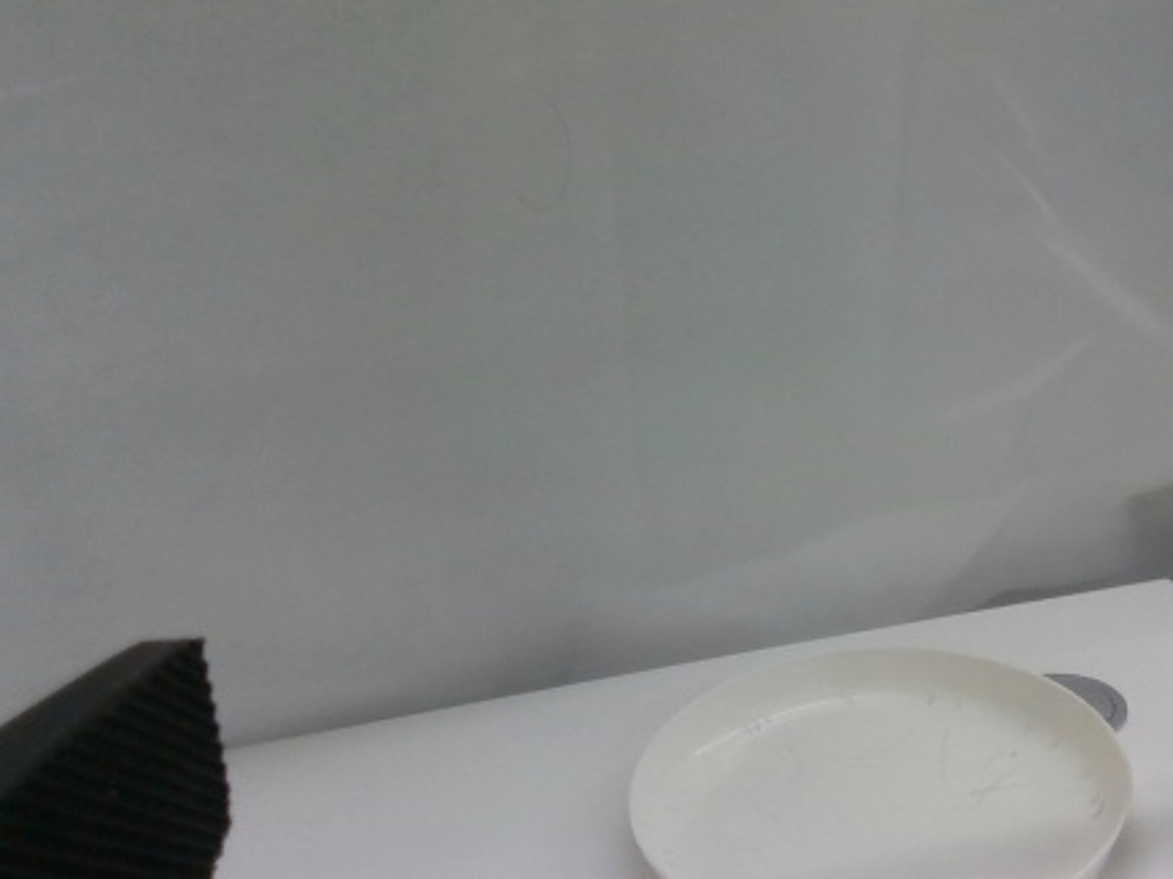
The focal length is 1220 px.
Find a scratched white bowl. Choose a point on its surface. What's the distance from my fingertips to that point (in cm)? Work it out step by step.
Where the fingertips would meet: pixel (739, 728), depth ≈ 11.9 cm
Scratched white bowl: pixel (872, 761), depth ≈ 49.9 cm
Forward = object depth - fingertip depth = 49.9 - 11.9 = 38.0 cm
Right of the fingertips ≈ 7.8 cm
Down from the fingertips ≈ 11.6 cm
Total distance = √(forward² + right² + down²) = √(38.0² + 7.8² + 11.6²) = 40.5 cm
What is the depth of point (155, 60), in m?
0.525
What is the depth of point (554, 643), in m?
0.628
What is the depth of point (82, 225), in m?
0.536
